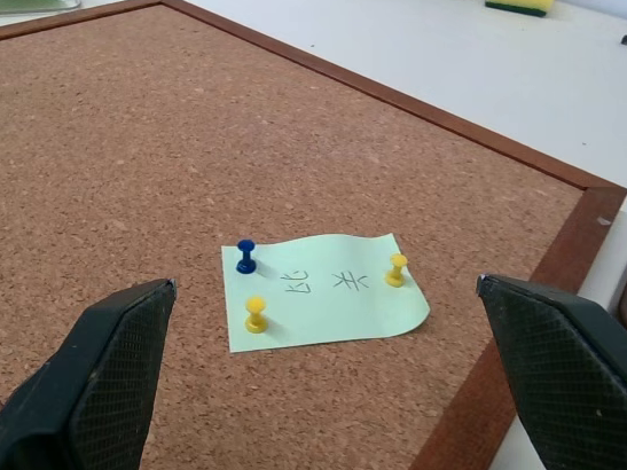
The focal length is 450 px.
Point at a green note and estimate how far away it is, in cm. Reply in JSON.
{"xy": [326, 291], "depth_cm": 17.2}
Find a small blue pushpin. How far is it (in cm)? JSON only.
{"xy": [247, 265], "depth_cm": 17.7}
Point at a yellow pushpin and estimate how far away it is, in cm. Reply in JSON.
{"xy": [257, 324], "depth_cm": 15.8}
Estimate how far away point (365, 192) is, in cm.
22.1
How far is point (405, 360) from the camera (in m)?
0.155
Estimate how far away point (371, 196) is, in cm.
21.9
